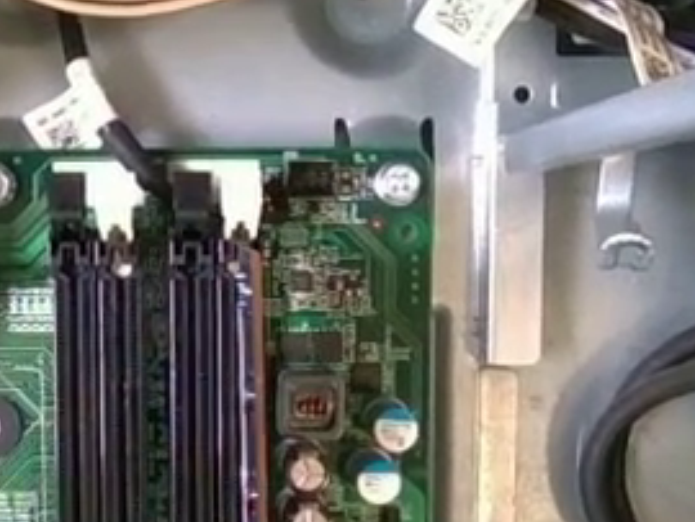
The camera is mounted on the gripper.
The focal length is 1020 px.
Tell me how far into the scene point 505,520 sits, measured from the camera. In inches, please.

Its depth is about 8.0 inches.

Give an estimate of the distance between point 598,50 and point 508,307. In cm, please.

My estimate is 4.9 centimetres.

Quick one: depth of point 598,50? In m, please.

Roughly 0.195 metres from the viewpoint.

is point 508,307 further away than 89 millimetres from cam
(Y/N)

Y

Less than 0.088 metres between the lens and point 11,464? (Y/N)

N

